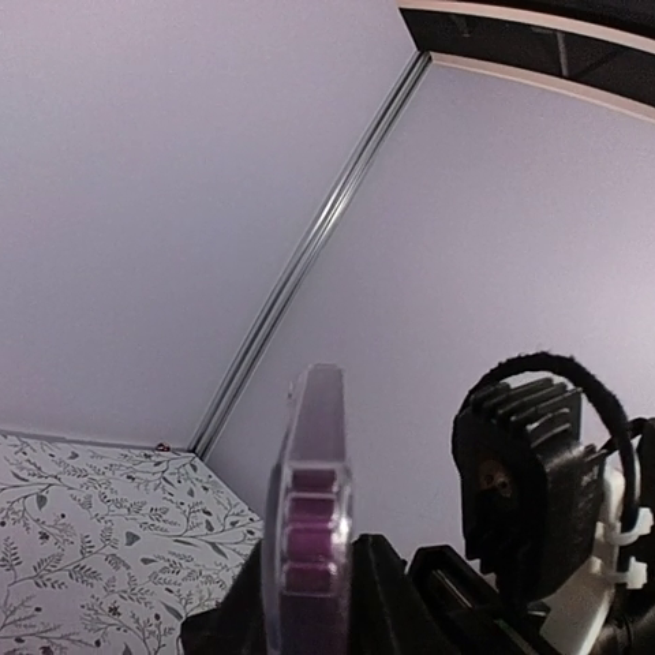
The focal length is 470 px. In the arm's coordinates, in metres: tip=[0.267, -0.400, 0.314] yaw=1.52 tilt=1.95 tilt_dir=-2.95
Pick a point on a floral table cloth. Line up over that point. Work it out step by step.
Floral table cloth: at (34, 546)
Going straight down, the gripper lands: below the image
Gap right in the image ≈ -0.161 m
Gap up in the image ≈ 0.282 m
Image right, in the arm's axes = (cos(yaw), sin(yaw)) = (cos(1.52), sin(1.52)) = (0.051, 0.999)
Image up, in the arm's axes = (-sin(yaw), cos(yaw)) = (-0.999, 0.051)
Move = gap right × image right + gap up × image up = -0.161 × (0.051, 0.999) + 0.282 × (-0.999, 0.051) = (-0.290, -0.146) m
New position = tip + move = (0.267, -0.400) + (-0.290, -0.146) = (-0.023, -0.546) m
Length of the move = √((-0.290)² + (-0.146)²) = 0.325 m
Lined up before the move (within 0.02 m)? 0.325 ≥ 0.02, so no
